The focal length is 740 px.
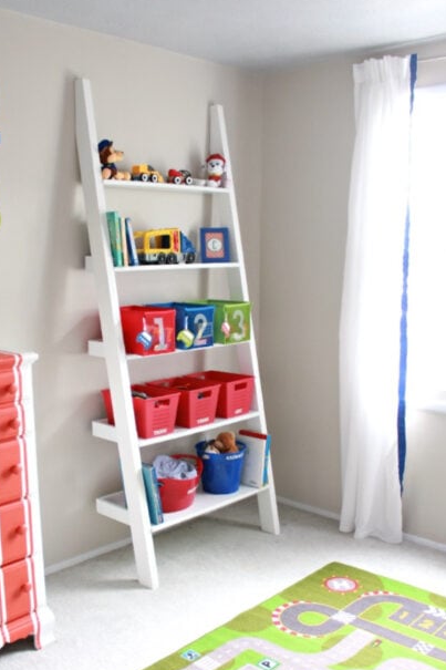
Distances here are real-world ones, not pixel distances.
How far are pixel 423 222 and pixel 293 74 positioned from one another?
1.03m

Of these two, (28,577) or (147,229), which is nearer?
(28,577)

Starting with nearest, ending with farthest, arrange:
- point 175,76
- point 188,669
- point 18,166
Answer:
1. point 188,669
2. point 18,166
3. point 175,76

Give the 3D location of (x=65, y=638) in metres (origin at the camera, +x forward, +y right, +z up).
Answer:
(2.61, -0.56, -1.08)

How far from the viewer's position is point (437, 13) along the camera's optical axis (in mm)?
2831

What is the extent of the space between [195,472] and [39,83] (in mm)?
1715

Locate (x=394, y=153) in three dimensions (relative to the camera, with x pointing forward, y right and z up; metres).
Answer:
(3.29, 0.76, 0.80)

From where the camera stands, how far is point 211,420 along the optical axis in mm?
3309

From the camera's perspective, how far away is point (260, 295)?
13.1 feet

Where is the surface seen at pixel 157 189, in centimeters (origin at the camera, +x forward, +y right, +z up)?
(336, -30, 65)

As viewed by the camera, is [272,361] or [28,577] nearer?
[28,577]

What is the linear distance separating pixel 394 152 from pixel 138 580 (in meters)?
2.15

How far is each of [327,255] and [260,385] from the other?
0.75 m

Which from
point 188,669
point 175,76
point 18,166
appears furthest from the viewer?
point 175,76

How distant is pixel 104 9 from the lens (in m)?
2.75

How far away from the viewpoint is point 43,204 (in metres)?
2.97

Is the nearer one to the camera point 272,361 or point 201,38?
point 201,38

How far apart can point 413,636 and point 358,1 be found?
2285 mm

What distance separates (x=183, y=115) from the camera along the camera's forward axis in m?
3.46

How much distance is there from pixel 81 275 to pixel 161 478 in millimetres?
921

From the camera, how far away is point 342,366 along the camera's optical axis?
11.6 feet

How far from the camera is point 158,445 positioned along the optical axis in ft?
11.5

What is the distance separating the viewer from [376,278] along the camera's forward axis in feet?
11.1
